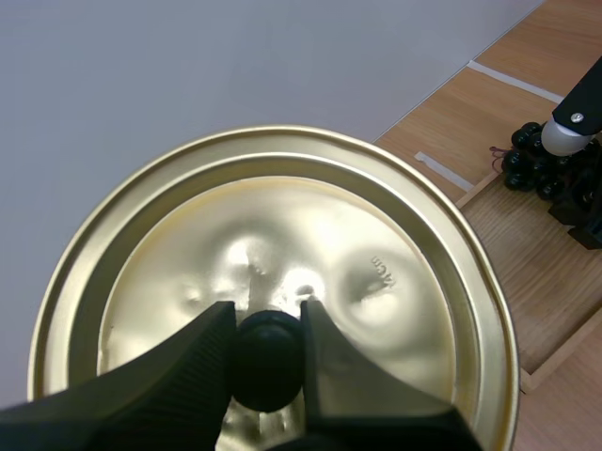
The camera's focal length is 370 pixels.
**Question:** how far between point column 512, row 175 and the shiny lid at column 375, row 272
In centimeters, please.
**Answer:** Estimated: 28.5cm.

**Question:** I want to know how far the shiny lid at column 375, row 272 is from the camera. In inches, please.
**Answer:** Estimated at 5.7in.

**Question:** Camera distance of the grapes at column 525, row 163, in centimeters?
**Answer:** Approximately 35.8cm.

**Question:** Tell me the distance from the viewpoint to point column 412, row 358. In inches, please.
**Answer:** It's roughly 5.4in from the lens.

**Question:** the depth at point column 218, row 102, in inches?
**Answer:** Close to 12.4in.

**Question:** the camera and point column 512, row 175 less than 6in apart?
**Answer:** no

